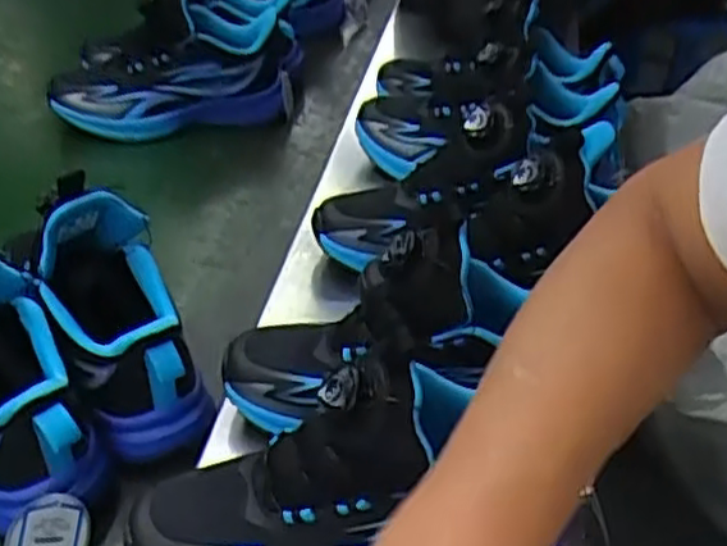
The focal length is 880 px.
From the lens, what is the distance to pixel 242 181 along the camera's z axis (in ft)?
2.696

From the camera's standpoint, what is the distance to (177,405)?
53.9cm

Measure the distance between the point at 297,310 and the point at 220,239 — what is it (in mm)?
125

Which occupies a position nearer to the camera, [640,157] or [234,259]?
[234,259]

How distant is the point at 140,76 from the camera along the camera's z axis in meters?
0.854

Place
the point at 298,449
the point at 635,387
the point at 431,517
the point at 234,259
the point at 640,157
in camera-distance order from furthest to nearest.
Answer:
the point at 640,157 → the point at 234,259 → the point at 298,449 → the point at 635,387 → the point at 431,517

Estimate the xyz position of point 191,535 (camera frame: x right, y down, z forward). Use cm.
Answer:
(-8.6, 13.0, 43.7)

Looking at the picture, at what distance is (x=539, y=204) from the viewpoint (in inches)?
22.61

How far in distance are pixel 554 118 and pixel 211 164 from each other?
1.018ft

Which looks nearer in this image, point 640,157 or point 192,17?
point 192,17

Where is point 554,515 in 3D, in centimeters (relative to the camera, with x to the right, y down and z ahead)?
(6.2, 7.9, 28.4)

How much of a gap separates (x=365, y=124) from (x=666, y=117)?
28.95 inches

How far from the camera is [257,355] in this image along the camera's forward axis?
0.538 meters

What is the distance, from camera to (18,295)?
1.752 ft

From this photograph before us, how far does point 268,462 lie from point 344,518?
0.172ft

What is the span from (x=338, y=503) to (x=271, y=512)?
3.7 centimetres

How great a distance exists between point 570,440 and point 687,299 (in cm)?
8.5

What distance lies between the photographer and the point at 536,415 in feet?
0.986

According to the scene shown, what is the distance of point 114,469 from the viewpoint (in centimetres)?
54.8

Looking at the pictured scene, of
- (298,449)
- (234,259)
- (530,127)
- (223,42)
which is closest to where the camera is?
(298,449)

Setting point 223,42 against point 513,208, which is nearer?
point 513,208

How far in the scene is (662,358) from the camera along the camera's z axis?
0.329m

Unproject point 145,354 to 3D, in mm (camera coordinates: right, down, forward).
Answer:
(-125, 46, 503)
